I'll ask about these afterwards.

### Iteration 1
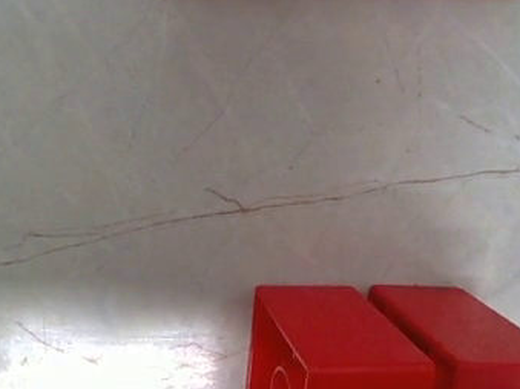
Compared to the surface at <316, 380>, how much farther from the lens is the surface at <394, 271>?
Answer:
3.5 centimeters
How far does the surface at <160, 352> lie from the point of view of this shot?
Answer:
11.1 centimeters

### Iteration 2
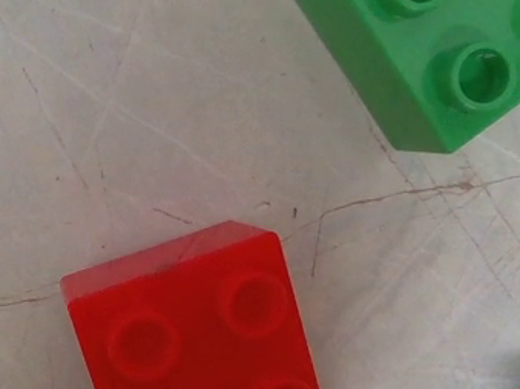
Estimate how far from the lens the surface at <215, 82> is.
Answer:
10.2 centimeters
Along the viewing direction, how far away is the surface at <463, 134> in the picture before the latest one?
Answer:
11.5 centimeters
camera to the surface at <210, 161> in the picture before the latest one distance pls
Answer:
10.5 centimeters
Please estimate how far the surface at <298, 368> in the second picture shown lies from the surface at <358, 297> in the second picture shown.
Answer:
2.9 centimeters
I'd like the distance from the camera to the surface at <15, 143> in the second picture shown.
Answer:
9.6 centimeters
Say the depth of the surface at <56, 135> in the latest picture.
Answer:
9.7 centimeters
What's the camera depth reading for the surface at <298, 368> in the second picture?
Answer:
8.5 centimeters
